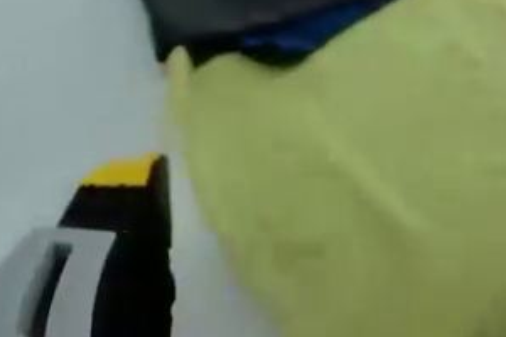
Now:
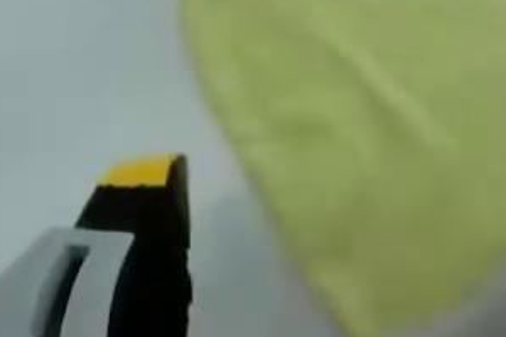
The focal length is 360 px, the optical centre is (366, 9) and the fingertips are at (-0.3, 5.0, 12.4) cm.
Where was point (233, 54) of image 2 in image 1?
[225, 174]
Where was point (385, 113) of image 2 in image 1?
[387, 228]
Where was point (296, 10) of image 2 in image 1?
[288, 119]
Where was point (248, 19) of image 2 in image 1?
[239, 132]
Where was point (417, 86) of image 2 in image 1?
[418, 193]
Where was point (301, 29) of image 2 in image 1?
[296, 142]
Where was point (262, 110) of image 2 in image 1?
[260, 234]
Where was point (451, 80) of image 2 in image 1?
[454, 184]
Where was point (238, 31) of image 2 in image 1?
[229, 147]
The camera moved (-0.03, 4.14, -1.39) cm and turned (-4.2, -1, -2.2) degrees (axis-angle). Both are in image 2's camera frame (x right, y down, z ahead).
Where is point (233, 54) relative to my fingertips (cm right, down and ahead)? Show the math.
Same point in image 1: (225, 174)
Lens distortion: too large to triangulate
Estimated depth ≈ 17.0 cm
Right of the camera ≈ -6.6 cm
Down from the camera ≈ 2.3 cm
From the fingertips = (right, down, depth) - fingertips = (-6.6, 2.3, 17.0) - (-0.3, 5.0, 12.4) = (-6.3, -2.7, 4.6) cm
Between the fingers? no
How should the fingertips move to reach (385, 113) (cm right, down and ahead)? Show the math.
Same point in image 1: (387, 228)
Lens distortion: too large to triangulate
Estimated depth ≈ 16.3 cm
Right of the camera ≈ 0.9 cm
Down from the camera ≈ 4.9 cm
From the fingertips = (right, down, depth) - fingertips = (0.9, 4.9, 16.3) - (-0.3, 5.0, 12.4) = (1.2, -0.1, 3.9) cm
Between the fingers? no
